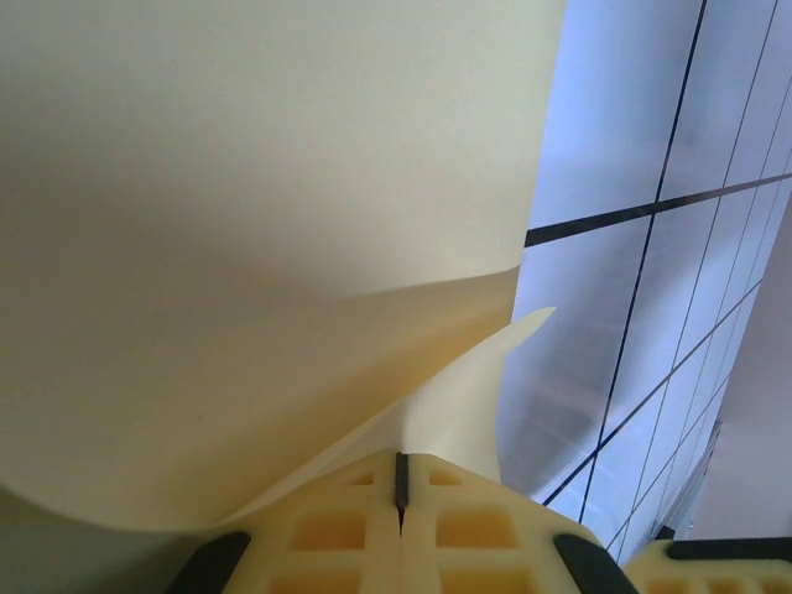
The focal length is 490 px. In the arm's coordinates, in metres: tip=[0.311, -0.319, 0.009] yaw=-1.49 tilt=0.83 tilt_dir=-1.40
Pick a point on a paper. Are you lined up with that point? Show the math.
Paper: pixel (267, 198)
Going straight down, the gripper lands at: (391, 472)
Offset right in the picture ~ -0.021 m
Offset up in the picture ~ 0.057 m
Picture right, in the arm's axes = (cos(yaw), sin(yaw)) = (cos(-1.49), sin(-1.49)) = (0.081, -0.997)
Picture up, in the arm's axes = (-sin(yaw), cos(yaw)) = (0.997, 0.081)
Move = offset right * picture right + offset up * picture up = -0.021 * (0.081, -0.997) + 0.057 * (0.997, 0.081) = (0.055, 0.026) m
Target = tip + move = (0.311, -0.319) + (0.055, 0.026) = (0.366, -0.293) m
Distance to move = sqrt(0.055**2 + 0.026**2) = 0.061 m
Lined up (within 0.02 m)? 0.061 >= 0.02, so no
